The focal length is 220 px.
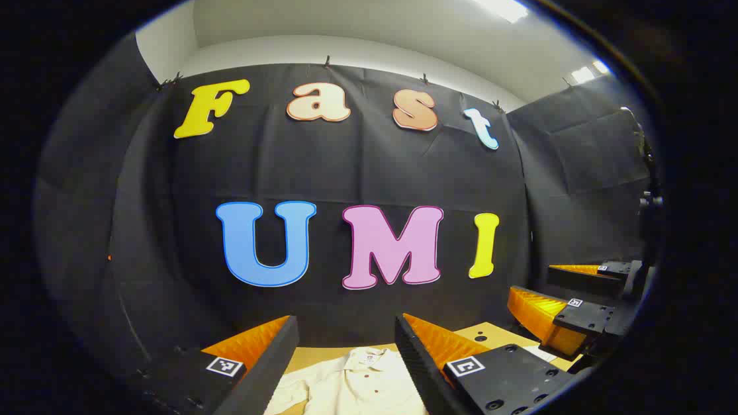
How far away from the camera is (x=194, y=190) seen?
56.5 cm

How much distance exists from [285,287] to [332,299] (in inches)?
6.49

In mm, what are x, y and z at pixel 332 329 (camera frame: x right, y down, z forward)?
(-122, 503, 638)

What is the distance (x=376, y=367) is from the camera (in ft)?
1.595

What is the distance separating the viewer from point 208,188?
578 mm

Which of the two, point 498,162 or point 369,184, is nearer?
point 369,184

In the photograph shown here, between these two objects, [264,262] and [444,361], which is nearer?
[444,361]

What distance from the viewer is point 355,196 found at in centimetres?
67.8

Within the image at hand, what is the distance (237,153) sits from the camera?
61.2 centimetres

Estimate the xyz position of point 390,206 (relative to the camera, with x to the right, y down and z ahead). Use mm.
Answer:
(72, -5, 693)

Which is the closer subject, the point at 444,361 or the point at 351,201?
the point at 444,361

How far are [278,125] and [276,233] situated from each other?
439 millimetres

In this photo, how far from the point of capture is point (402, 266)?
68.2 centimetres

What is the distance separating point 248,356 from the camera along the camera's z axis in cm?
6.7

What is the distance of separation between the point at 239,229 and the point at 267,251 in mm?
126

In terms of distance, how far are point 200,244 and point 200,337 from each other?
0.486 meters

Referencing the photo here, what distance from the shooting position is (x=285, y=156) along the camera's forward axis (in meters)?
0.653
